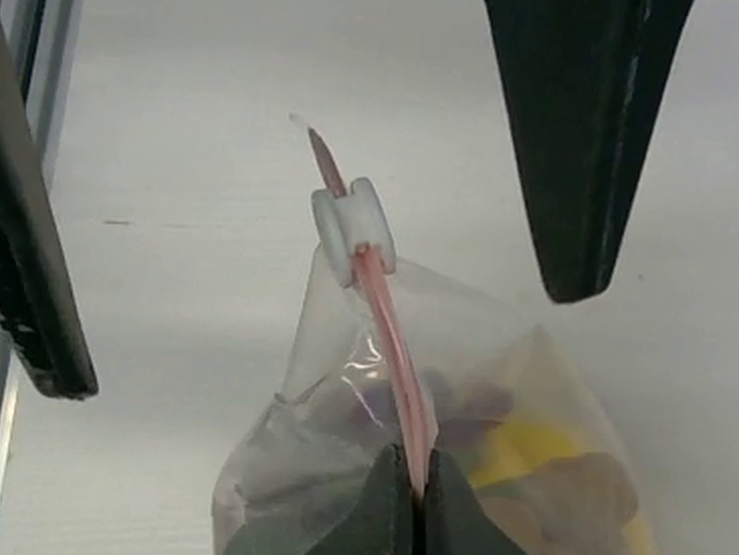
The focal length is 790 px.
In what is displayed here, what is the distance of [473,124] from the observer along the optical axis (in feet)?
1.581

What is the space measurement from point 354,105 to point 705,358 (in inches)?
9.92

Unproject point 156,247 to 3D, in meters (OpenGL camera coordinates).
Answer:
(-0.120, 0.016, -0.463)

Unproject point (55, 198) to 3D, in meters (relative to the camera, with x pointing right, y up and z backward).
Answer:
(-0.182, 0.045, -0.481)

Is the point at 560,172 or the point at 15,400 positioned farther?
the point at 15,400

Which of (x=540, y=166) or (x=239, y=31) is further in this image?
(x=239, y=31)

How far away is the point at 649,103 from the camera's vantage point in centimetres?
10.2

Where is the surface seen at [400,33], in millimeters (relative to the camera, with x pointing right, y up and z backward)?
(20, 151, -510)

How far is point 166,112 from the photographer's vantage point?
49.9 centimetres

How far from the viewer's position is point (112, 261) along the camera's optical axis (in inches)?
18.17

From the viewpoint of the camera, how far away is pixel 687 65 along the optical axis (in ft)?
1.602

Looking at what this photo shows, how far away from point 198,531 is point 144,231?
175mm

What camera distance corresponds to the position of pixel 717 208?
449mm

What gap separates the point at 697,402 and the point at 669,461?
36mm

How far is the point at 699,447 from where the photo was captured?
396mm

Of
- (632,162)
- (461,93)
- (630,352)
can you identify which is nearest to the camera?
(632,162)

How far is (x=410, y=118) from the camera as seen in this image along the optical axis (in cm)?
48.6

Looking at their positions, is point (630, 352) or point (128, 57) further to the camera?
point (128, 57)

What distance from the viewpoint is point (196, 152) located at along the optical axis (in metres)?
0.486

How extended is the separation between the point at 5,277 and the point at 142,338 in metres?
0.360

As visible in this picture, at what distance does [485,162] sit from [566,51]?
37.3 centimetres

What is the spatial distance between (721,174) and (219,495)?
0.334 metres

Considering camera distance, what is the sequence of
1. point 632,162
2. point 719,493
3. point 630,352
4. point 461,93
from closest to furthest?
point 632,162 < point 719,493 < point 630,352 < point 461,93
